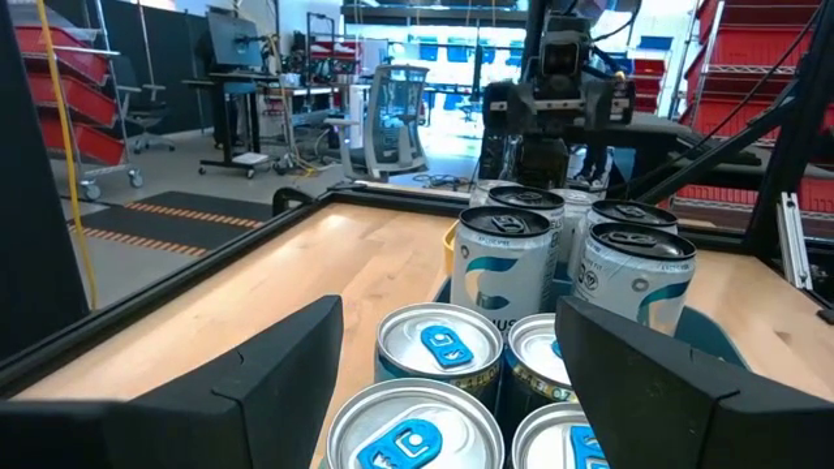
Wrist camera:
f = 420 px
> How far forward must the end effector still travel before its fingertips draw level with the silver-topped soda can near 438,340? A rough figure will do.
Around 5 cm forward.
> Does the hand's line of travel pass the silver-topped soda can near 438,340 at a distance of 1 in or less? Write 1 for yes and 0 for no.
0
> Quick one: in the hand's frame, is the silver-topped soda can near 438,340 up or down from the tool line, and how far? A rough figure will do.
Go 4 cm down.
